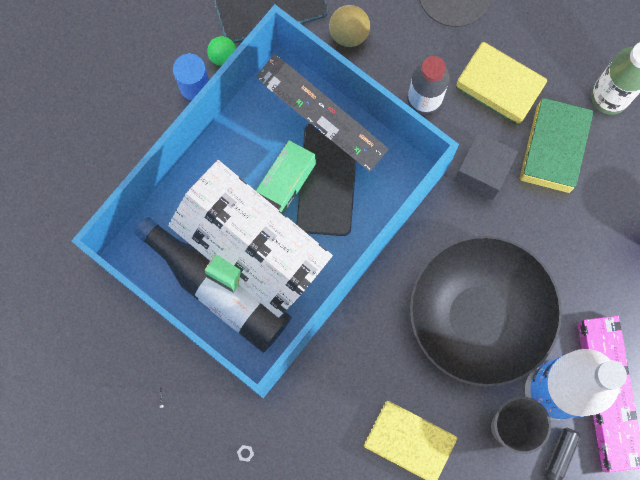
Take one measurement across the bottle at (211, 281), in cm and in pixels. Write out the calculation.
Actual span ≈ 23.6 cm
Endpoints: (139, 224), (278, 335)
Span in pixels = √((278 - 139)² + (335 - 224)²) = 178 px
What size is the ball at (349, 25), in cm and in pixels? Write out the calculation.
Actual span ≈ 5.4 cm
Endpoints: (335, 40), (363, 11)
Span in pixels = √((363 - 335)² + (40 - 11)²) = 40 px
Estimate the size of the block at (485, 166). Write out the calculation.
Actual span ≈ 7.2 cm
Endpoints: (474, 190), (497, 142)
Span in pixels = √((497 - 474)² + (190 - 142)²) = 53 px
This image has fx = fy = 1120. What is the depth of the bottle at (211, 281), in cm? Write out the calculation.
Distance = focal length × actual span / span in pixels = 1120 × 23.6 / 178 = 148.5 cm
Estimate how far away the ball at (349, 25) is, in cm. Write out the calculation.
Distance = focal length × actual span / span in pixels = 1120 × 5.4 / 40 = 151.2 cm
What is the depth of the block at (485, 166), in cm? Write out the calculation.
Distance = focal length × actual span / span in pixels = 1120 × 7.2 / 53 = 152.2 cm
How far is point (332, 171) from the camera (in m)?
1.521
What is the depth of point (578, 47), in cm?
156.7
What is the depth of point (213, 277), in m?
1.417
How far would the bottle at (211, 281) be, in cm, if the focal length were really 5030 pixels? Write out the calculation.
Distance = focal length × actual span / span in pixels = 5030 × 23.6 / 178 = 666.9 cm
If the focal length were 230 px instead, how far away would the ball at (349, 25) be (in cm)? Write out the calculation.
Distance = focal length × actual span / span in pixels = 230 × 5.4 / 40 = 31.1 cm
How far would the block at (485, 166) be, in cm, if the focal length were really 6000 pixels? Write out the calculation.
Distance = focal length × actual span / span in pixels = 6000 × 7.2 / 53 = 815.1 cm
